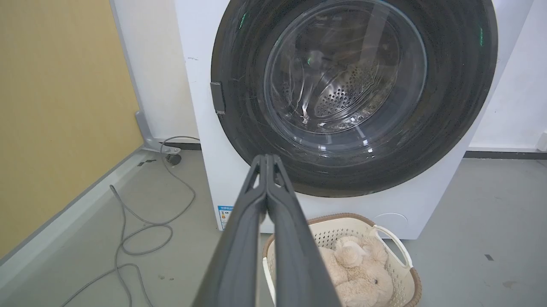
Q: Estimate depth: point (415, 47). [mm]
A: Approx. 367 mm
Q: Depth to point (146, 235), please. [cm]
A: Approx. 69.7 cm
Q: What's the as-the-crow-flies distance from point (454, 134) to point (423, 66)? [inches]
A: Approx. 5.6 in
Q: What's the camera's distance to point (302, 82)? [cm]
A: Approx. 45.0 cm
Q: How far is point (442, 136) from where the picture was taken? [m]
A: Approx. 0.395 m
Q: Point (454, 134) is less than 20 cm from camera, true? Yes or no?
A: No
